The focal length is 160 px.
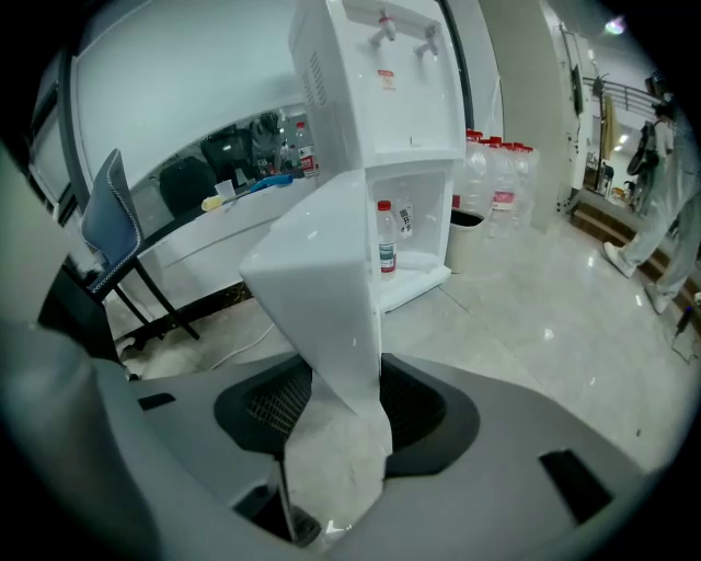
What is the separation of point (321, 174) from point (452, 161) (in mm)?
367

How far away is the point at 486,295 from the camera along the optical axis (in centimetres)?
46.8

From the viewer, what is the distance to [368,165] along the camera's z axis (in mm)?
247

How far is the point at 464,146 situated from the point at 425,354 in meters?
0.530

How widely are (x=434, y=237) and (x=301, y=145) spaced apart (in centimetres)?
59.9

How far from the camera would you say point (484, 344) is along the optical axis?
1.150 feet

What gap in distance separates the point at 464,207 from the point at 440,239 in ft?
0.908

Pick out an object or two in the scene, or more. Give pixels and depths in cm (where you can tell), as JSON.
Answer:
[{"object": "small bottle", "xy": [386, 251], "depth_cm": 42.6}, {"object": "door", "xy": [323, 297]}]

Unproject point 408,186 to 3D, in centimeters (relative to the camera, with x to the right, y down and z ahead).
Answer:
(19.0, -28.6, 47.9)

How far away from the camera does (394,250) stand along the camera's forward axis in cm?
43.8

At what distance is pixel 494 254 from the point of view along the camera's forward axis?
616 mm

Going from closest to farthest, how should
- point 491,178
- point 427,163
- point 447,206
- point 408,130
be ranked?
point 408,130
point 427,163
point 447,206
point 491,178

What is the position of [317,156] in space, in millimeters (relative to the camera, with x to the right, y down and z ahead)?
(-89, -337, 404)

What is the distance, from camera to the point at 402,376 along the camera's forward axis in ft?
0.223

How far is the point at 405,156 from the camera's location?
25.6 centimetres

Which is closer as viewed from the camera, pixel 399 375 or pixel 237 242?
pixel 399 375

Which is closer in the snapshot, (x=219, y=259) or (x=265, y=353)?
(x=265, y=353)

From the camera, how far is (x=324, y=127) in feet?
0.955
